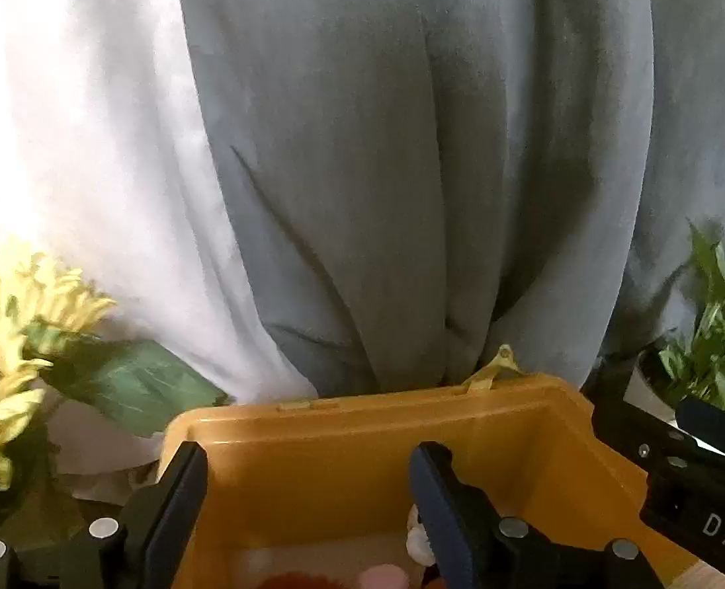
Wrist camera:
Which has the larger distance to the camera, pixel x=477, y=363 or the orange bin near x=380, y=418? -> pixel x=477, y=363
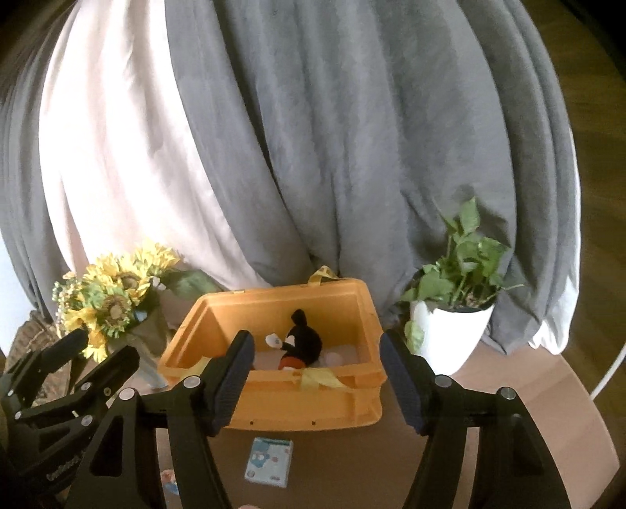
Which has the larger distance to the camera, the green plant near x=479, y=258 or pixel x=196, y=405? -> the green plant near x=479, y=258
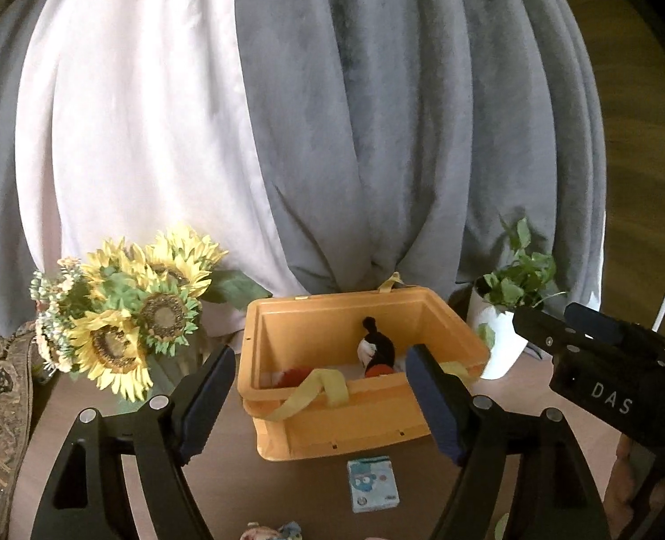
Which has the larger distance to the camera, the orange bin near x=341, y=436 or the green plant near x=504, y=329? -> the green plant
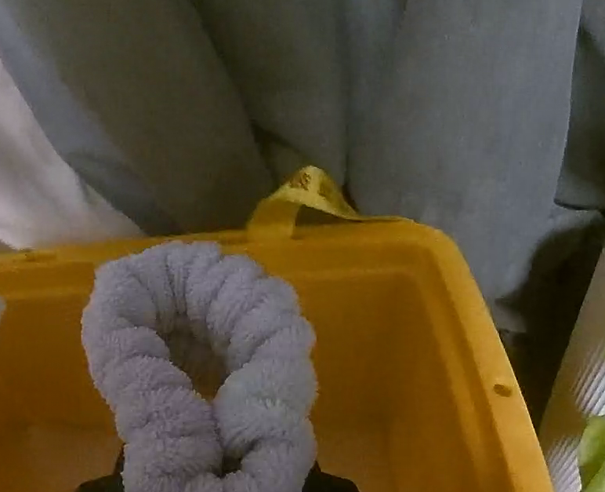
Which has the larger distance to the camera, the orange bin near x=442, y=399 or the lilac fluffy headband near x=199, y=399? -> the orange bin
